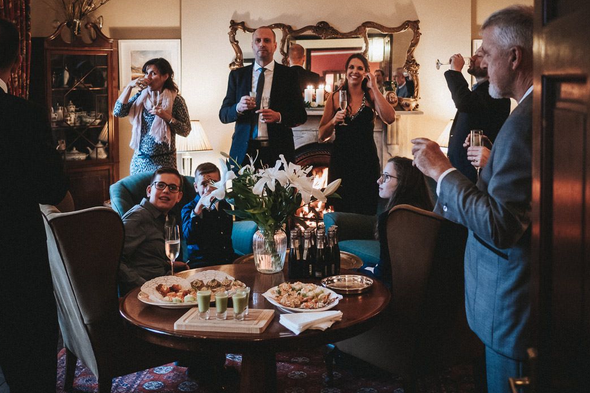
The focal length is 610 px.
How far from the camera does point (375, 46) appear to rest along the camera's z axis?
241 inches

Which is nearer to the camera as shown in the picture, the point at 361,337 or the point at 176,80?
the point at 361,337

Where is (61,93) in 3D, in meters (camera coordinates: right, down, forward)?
(-2.18, -0.96, 5.62)

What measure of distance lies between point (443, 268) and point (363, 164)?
2.06 m

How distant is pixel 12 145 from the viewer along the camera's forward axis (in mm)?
1872

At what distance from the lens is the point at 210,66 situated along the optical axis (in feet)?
20.2

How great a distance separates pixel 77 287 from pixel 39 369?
1.57 feet

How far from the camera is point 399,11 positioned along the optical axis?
20.1ft

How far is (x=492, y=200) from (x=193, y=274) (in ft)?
4.76

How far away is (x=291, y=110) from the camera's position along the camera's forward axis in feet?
13.7

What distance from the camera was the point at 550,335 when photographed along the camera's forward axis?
0.96 meters

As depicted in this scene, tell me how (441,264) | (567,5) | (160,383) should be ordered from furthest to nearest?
(160,383) → (441,264) → (567,5)

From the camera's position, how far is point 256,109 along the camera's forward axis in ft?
13.2

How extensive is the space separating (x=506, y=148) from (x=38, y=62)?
5.04 metres

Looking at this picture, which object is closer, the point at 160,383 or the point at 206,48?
the point at 160,383

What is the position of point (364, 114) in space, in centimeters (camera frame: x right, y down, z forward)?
(50, -59, 438)

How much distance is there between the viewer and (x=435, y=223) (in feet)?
7.75

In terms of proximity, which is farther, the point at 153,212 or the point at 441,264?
the point at 153,212

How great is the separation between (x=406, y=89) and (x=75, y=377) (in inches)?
167

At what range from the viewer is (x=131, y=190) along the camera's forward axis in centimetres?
419

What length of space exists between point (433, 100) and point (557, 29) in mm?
5534

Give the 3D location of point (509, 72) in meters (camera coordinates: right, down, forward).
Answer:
(0.56, -0.32, 1.61)

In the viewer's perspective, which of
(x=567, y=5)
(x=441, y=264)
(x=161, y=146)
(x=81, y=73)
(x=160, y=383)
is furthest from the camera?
(x=81, y=73)
